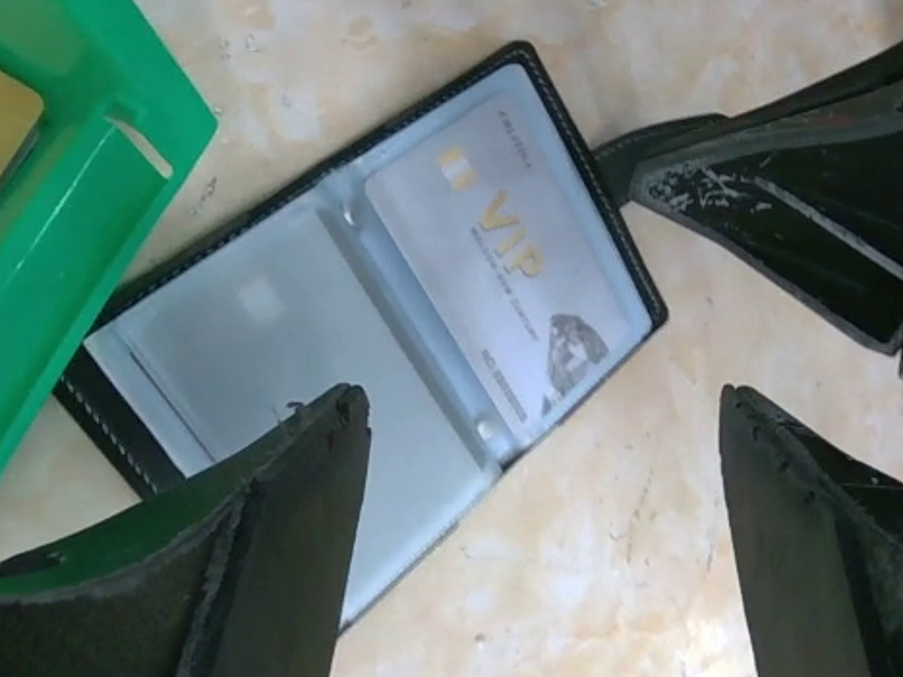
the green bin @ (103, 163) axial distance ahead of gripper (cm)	3
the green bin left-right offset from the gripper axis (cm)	left by 8
